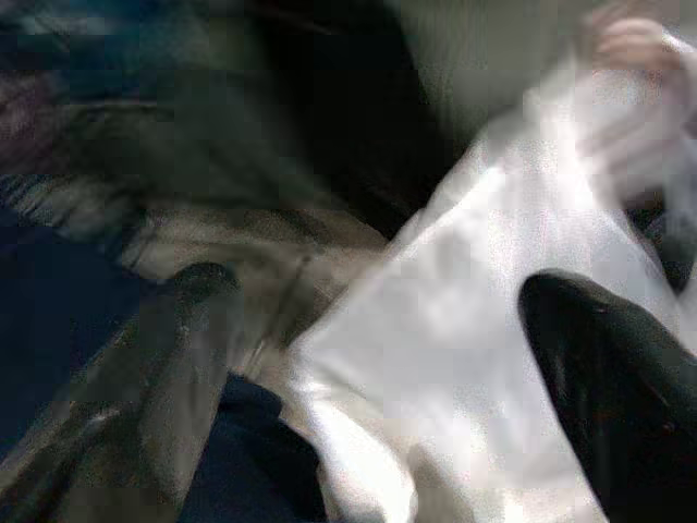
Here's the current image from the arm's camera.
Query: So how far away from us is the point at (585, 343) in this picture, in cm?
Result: About 8 centimetres from the camera.
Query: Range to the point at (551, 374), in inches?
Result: Roughly 4 inches.
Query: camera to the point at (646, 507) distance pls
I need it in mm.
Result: The depth is 62 millimetres.
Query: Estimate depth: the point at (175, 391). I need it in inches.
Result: It's roughly 3 inches from the lens.
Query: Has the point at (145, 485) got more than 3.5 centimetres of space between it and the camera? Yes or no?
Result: yes
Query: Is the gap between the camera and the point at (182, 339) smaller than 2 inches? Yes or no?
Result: no
